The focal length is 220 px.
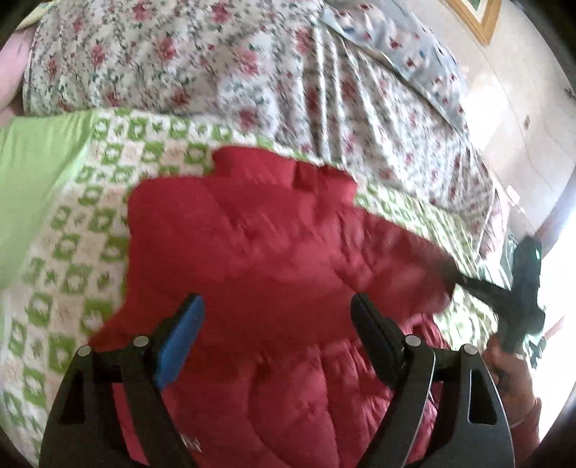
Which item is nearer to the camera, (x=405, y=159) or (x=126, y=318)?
(x=126, y=318)

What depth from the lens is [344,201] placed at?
37.5cm

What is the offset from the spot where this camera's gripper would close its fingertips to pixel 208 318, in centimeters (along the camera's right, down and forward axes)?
(-6.5, 4.4, 6.1)

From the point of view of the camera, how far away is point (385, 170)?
0.501 m

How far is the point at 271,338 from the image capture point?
0.664ft

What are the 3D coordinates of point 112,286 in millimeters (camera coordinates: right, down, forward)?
(-201, 62, 209)

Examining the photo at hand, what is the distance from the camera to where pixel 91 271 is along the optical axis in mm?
206

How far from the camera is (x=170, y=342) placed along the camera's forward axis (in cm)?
7.1

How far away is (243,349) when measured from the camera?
188 millimetres

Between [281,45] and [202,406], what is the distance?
486 mm

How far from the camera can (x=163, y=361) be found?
0.203ft

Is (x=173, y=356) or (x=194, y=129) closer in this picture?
(x=173, y=356)

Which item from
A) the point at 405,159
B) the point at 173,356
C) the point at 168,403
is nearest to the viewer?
the point at 173,356

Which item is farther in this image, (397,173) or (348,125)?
(397,173)

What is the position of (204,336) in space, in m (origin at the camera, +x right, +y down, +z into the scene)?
(-0.067, 0.094, 0.182)

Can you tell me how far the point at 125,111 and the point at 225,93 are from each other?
20.0cm

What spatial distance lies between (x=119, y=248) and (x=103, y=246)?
0.090 ft

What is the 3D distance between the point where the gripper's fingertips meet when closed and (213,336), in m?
0.100

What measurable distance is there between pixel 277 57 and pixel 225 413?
1.559ft

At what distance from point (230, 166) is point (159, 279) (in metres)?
0.197

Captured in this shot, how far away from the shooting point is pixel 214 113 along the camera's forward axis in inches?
13.17

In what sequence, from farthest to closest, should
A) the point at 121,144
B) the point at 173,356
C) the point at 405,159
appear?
1. the point at 405,159
2. the point at 121,144
3. the point at 173,356

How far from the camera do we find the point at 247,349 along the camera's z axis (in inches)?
7.46

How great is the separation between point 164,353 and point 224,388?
0.133 m

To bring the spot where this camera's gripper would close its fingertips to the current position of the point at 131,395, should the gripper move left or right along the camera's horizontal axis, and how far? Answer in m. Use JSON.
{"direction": "left", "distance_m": 0.042}

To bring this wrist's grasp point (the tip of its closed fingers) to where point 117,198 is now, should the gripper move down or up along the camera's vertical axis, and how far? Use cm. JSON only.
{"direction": "up", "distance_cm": 9.6}

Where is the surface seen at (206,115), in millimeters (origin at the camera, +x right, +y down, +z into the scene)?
(-125, -212, 336)
